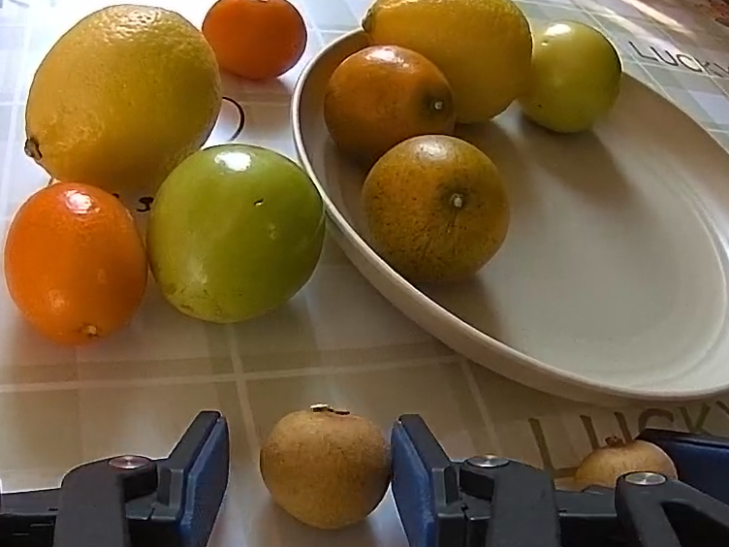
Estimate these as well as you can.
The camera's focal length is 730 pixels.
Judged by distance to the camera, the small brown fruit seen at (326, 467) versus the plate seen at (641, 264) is closer.
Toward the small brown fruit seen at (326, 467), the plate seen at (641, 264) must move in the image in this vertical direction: down.
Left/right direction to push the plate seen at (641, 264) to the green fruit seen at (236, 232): left.
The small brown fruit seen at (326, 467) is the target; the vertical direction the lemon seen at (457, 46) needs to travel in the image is down.
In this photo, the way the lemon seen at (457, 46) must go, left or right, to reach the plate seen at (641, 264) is right.
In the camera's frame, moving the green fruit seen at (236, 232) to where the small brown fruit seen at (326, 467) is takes 2.0 cm to the right, 4.7 cm down and 3.1 cm back.
